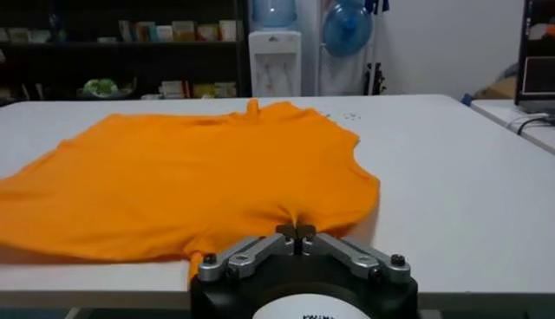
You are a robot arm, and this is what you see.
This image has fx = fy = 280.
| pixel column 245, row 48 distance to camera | 6 ft |
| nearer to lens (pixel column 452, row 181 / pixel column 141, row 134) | Pixel column 452, row 181 |
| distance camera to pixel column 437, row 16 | 6 ft |
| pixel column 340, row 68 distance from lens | 7 ft |
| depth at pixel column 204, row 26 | 6 ft |
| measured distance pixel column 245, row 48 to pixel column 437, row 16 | 4 ft |
